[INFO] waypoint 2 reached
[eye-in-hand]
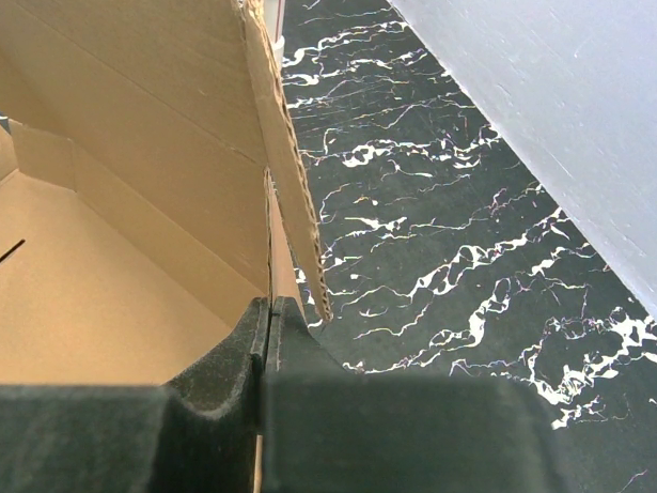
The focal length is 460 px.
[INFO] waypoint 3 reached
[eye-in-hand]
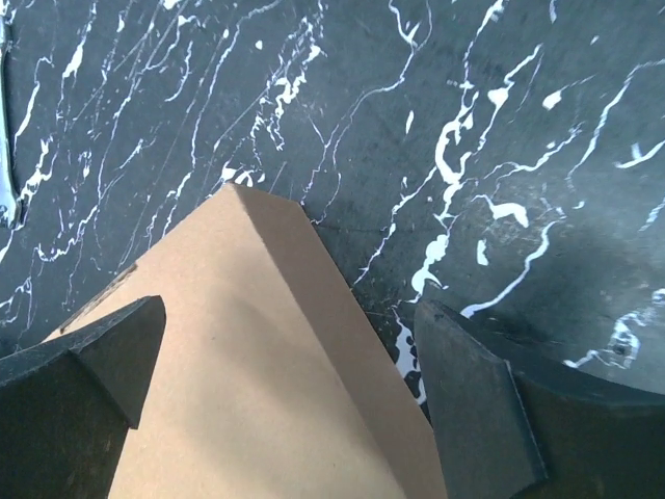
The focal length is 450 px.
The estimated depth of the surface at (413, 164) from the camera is 21.3 cm.
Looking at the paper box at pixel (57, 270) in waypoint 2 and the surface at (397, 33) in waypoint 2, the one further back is the surface at (397, 33) in waypoint 2.
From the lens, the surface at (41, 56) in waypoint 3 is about 34.4 cm away.
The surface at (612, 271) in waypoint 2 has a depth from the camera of 49.8 cm.
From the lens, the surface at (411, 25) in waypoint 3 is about 21.4 cm away.
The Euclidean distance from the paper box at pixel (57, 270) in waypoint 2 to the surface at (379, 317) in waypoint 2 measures 28.6 cm.
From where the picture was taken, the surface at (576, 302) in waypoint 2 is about 47.2 cm away.
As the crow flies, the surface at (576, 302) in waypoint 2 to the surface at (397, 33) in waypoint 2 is 41.2 cm.
